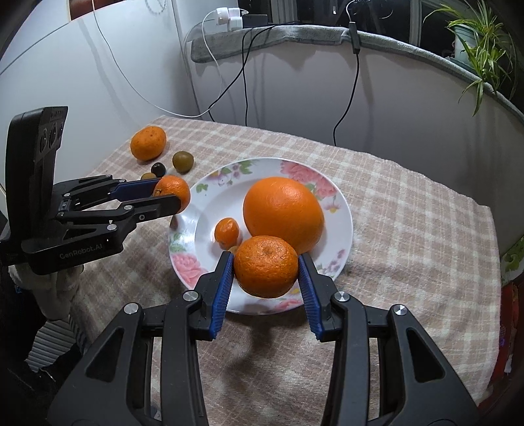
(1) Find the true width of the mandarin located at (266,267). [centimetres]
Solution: roughly 4 centimetres
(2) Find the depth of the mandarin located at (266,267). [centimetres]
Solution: roughly 10 centimetres
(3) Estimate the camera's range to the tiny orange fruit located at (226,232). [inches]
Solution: roughly 8 inches
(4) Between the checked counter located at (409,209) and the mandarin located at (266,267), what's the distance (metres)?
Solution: roughly 0.22 metres
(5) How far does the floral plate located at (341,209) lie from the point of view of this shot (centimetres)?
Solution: roughly 19 centimetres
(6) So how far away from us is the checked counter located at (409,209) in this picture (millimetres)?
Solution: roughly 213 millimetres
